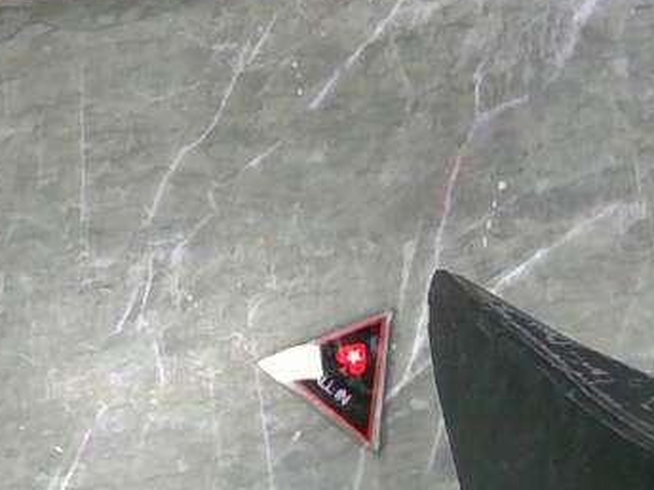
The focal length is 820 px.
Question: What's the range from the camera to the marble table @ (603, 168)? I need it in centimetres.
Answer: 41.8 centimetres

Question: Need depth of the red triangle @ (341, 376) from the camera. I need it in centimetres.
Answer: 39.3 centimetres

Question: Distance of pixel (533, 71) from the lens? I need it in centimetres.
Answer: 42.7 centimetres

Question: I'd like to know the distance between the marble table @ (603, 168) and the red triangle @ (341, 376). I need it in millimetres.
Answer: 164 millimetres

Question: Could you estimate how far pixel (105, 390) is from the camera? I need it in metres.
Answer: 0.398 metres

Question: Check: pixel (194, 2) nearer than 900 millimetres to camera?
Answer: yes

